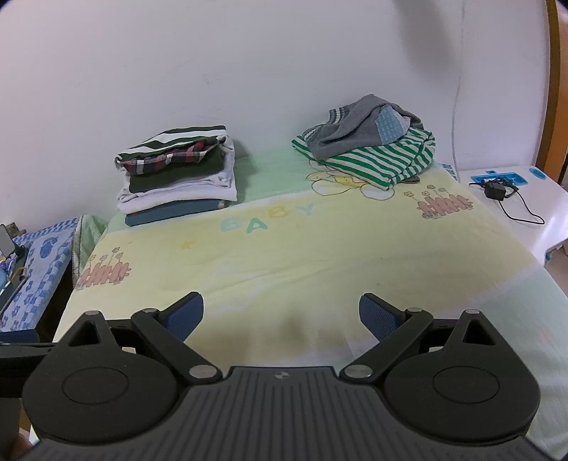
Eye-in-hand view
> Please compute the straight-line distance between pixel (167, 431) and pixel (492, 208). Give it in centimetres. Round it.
85 centimetres
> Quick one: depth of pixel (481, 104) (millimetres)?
662 millimetres
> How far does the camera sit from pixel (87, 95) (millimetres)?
484 millimetres
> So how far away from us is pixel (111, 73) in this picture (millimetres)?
472 millimetres
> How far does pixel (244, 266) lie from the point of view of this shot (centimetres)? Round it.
37 centimetres
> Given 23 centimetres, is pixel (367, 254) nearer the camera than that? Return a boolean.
false
